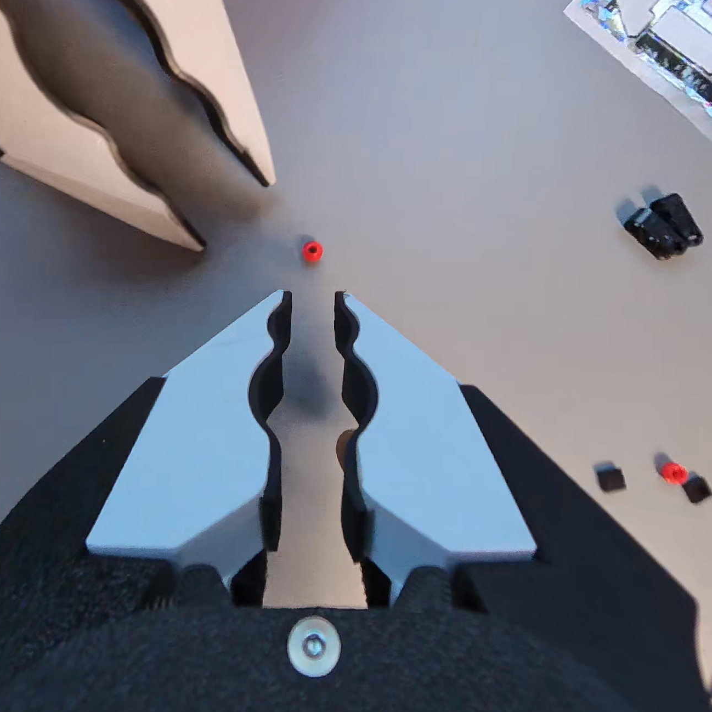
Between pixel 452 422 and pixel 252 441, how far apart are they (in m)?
0.038

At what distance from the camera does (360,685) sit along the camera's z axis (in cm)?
4.8

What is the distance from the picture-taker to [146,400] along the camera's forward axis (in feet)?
0.283

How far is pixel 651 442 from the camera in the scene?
185mm

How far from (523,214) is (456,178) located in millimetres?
31

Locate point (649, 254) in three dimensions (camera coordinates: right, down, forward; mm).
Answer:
(118, -42, 191)

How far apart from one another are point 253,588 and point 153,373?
0.280 ft

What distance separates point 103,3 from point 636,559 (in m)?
0.242

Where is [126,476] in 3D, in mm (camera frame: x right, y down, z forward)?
(-39, 20, 71)

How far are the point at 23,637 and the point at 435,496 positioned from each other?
0.191ft

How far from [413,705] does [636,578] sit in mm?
37

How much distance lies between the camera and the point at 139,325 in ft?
0.519

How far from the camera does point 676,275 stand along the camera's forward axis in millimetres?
192

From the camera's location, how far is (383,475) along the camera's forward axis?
0.076m

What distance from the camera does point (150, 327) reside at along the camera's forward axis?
159 millimetres

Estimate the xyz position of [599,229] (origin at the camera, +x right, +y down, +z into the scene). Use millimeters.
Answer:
(98, -52, 188)

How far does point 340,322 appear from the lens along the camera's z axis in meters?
0.126

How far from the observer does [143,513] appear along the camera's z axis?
0.218 feet
